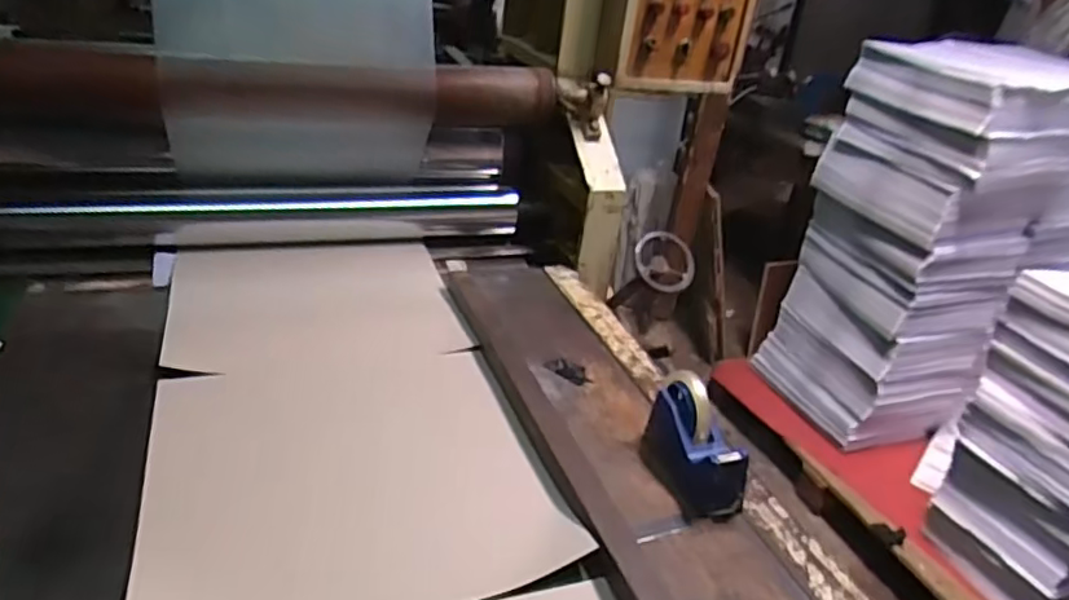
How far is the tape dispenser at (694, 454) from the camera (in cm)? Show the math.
Endpoints: (660, 385), (740, 511)
Actual size ~ 18.7 cm
Size in the image = sqrt((740 - 660)**2 + (511 - 385)**2) = 149 px
Focal length ~ 730 px
Depth = focal length * actual size / size in the image = 730 * 18.7 / 149 = 91.6 cm
